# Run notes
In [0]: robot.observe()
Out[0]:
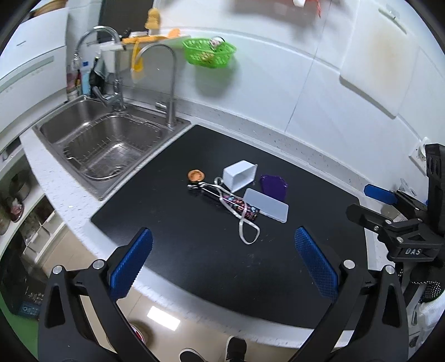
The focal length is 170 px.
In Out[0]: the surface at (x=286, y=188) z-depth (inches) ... 16.4
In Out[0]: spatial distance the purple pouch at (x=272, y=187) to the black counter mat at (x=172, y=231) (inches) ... 10.1
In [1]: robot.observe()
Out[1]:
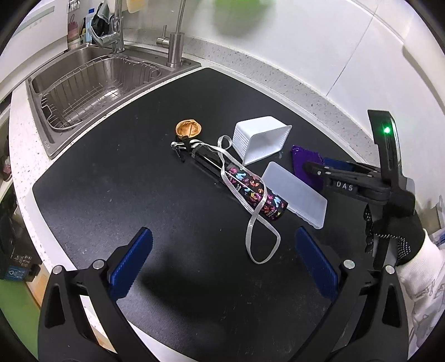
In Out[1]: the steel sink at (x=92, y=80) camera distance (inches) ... 14.4
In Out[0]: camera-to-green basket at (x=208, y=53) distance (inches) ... 13.9
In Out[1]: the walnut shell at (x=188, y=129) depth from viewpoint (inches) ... 8.6
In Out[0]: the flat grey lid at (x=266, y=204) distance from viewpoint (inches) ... 14.5
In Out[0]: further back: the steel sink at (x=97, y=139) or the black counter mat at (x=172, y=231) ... steel sink
